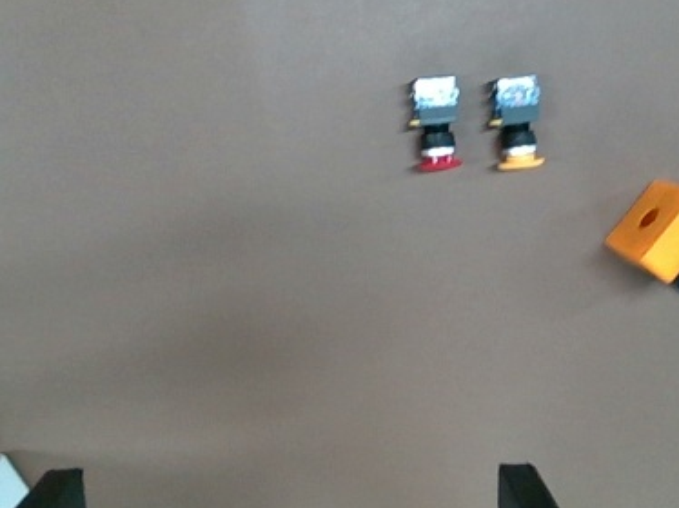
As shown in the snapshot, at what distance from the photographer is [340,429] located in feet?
2.193

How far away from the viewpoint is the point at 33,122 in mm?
593

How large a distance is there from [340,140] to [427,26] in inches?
4.79

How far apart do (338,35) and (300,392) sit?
32.3 centimetres

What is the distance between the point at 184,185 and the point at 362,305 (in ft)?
0.627

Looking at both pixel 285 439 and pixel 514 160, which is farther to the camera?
pixel 285 439

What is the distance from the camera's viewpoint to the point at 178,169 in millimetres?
608

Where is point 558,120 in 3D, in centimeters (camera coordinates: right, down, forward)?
(19.2, -11.7, 61.2)

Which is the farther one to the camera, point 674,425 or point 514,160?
point 674,425

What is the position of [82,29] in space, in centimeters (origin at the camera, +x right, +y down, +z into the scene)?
(-21.5, -18.8, 57.8)

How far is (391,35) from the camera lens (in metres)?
0.589

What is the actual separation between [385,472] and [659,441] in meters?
0.268

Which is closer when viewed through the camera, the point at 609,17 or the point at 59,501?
the point at 59,501

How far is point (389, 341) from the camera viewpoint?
65.1cm

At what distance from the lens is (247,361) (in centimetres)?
64.9

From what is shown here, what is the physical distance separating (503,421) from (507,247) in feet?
0.557

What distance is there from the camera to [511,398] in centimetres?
66.9

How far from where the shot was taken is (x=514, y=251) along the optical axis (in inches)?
25.06

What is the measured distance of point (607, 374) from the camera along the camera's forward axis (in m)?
0.668

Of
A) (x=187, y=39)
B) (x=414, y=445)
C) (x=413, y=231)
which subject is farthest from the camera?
(x=414, y=445)

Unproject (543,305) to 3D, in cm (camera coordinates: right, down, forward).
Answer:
(18.8, 4.7, 65.0)

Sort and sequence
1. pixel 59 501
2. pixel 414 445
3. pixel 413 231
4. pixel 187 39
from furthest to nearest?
pixel 414 445 > pixel 413 231 > pixel 187 39 > pixel 59 501

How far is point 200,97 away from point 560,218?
0.335 metres
